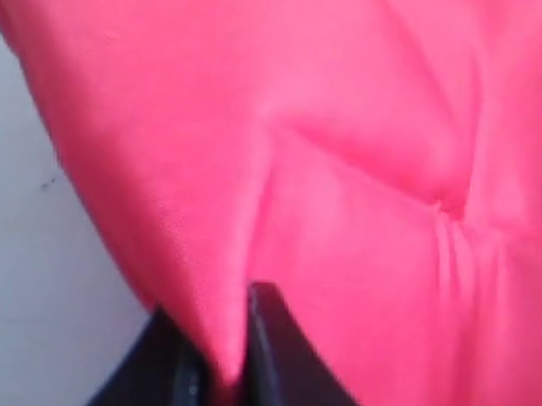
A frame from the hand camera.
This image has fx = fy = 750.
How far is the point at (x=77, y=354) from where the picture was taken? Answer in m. 0.290 metres
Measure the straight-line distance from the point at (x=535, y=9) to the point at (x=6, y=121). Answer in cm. 23.9 centimetres
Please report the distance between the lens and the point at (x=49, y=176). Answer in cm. 30.8 centimetres
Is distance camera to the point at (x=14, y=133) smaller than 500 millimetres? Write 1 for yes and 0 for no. 1
